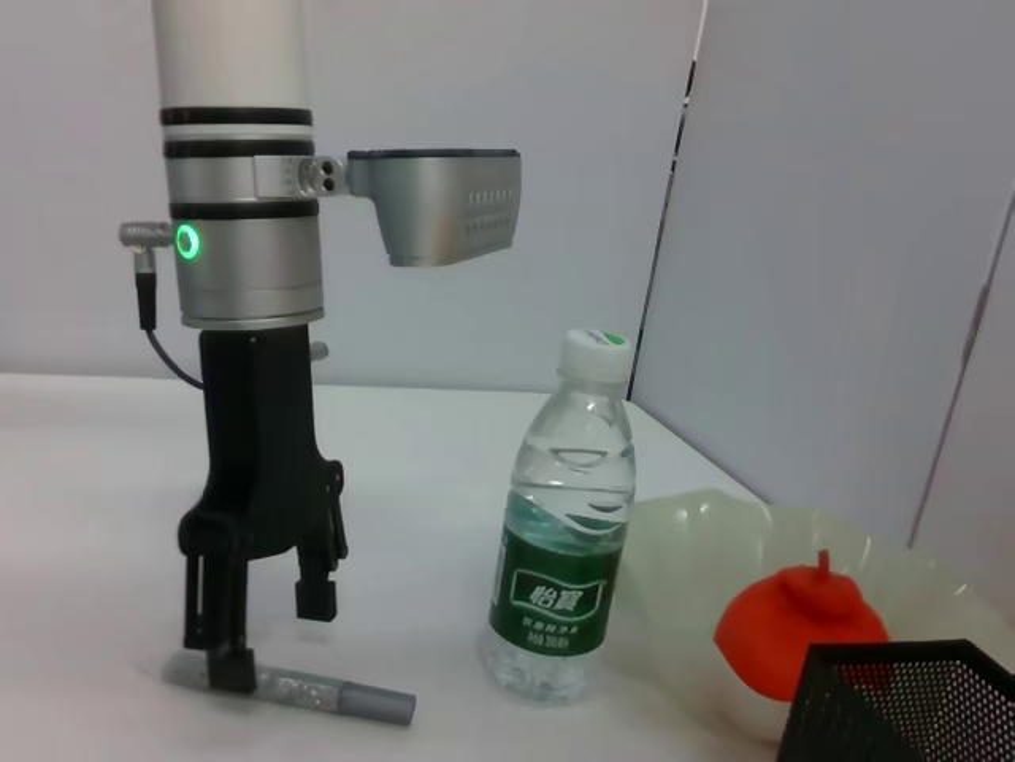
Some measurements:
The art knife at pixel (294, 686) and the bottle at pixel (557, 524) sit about 137 millimeters from each other.
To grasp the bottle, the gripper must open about 57 millimeters.
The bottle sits 438 millimeters from the camera.
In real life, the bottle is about 178 millimeters long.
